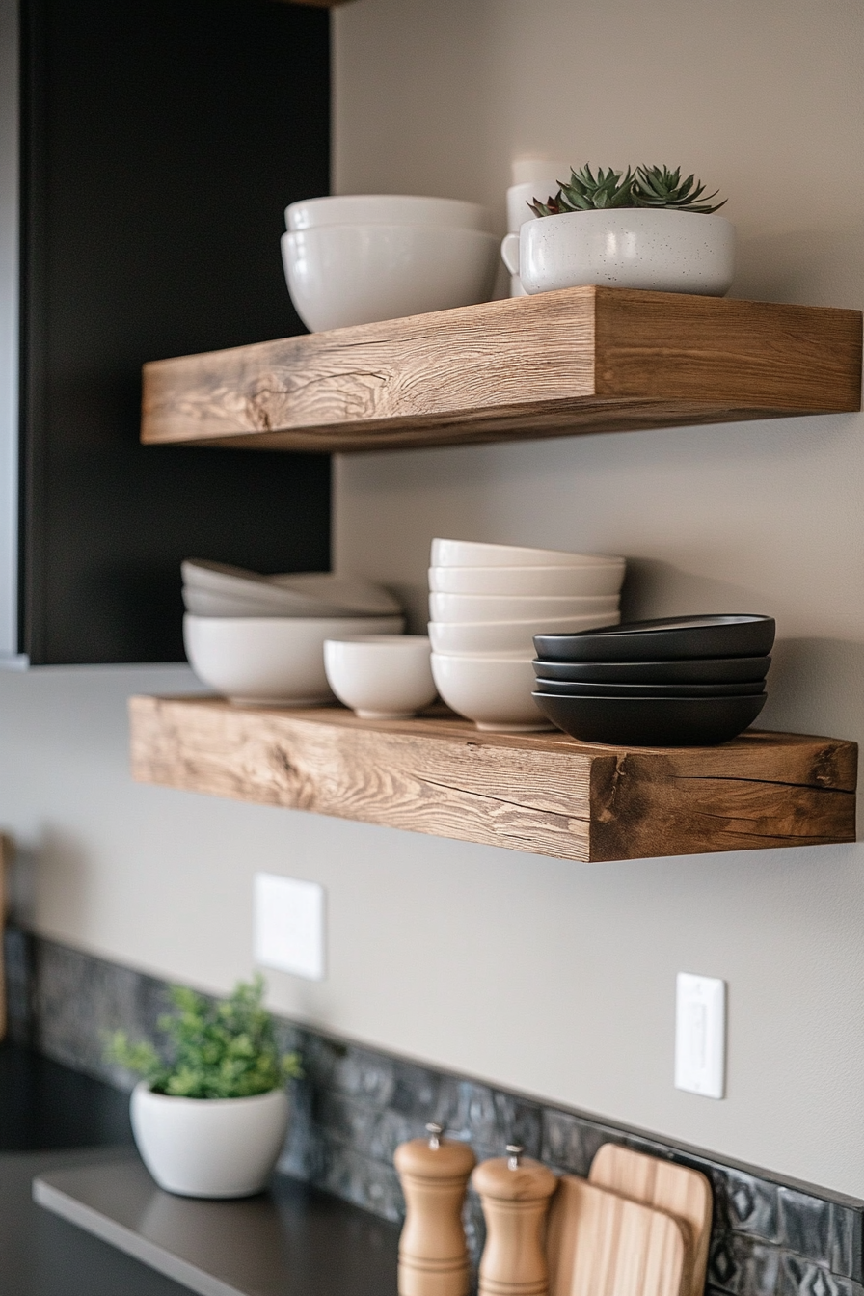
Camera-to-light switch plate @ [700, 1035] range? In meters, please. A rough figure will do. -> 2.1
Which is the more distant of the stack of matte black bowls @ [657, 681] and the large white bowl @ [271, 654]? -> large white bowl
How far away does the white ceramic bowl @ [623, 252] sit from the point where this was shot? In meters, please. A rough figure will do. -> 1.9
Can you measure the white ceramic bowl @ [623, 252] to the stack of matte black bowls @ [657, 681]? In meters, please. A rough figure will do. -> 0.3
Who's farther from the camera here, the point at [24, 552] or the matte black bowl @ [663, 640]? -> point at [24, 552]
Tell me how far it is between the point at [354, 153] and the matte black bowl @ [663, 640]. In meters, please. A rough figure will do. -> 0.9
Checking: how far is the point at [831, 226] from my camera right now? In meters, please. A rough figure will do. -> 2.0
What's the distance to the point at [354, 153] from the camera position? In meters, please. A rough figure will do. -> 2.6
